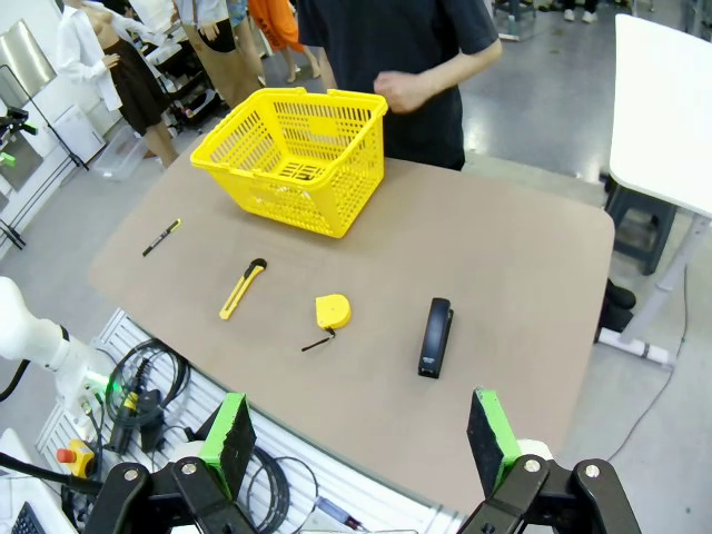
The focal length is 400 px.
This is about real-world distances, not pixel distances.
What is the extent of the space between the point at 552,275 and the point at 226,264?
642mm

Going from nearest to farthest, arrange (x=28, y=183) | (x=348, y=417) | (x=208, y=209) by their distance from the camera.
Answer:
(x=348, y=417) → (x=208, y=209) → (x=28, y=183)

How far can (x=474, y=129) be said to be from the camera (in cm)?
227.4

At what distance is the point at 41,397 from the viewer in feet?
6.232

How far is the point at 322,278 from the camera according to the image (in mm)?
750

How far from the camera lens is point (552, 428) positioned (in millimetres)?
505

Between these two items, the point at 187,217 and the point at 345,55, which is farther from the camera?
the point at 187,217

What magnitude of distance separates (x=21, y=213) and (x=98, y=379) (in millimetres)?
3610

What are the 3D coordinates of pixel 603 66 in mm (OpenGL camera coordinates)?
(1921, 1655, -2420)

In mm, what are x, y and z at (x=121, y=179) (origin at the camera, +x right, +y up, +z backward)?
(-1951, 824, -2905)

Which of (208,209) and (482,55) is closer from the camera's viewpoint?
(482,55)

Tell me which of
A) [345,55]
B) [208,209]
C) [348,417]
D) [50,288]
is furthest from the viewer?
[50,288]

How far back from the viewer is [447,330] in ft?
2.024

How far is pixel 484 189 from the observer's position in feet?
2.537

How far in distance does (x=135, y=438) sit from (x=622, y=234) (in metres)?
2.009

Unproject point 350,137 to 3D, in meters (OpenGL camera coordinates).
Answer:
(-0.012, 0.297, -0.817)

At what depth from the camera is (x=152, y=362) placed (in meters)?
0.918

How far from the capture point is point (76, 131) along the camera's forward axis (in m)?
3.132

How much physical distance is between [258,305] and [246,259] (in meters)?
0.124

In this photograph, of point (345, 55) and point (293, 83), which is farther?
point (293, 83)

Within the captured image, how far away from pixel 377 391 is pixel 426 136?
0.637m

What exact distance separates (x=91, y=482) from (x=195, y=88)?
307.0 centimetres

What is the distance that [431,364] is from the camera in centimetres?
57.0
